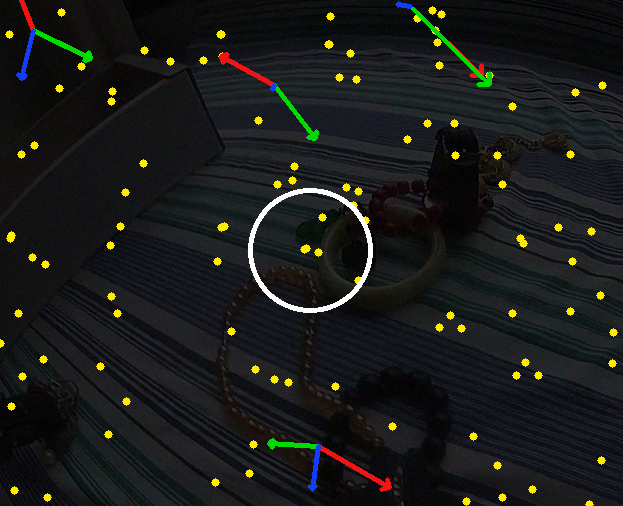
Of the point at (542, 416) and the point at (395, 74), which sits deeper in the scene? The point at (395, 74).
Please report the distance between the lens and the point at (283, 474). It's roughly 18.4 cm from the lens.
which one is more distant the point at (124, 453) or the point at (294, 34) That's the point at (294, 34).
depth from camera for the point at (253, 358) 23.6 cm.
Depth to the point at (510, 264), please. About 22.8 cm.
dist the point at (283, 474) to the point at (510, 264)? Around 17.9 cm, point to point.
